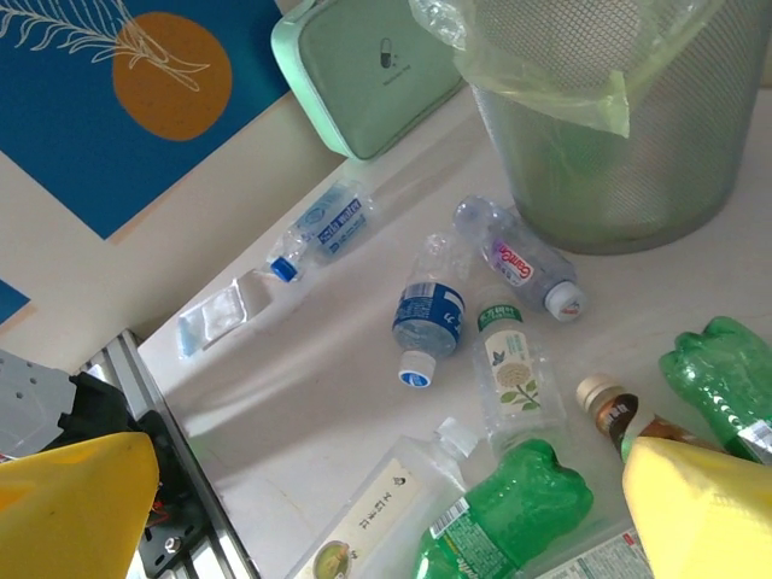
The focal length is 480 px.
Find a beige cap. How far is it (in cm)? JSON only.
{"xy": [594, 385], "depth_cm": 35.2}
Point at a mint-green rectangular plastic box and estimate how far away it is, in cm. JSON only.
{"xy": [366, 71], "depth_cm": 67.8}
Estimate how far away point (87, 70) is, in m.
0.588
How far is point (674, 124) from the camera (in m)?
0.342
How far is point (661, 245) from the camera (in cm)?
43.9
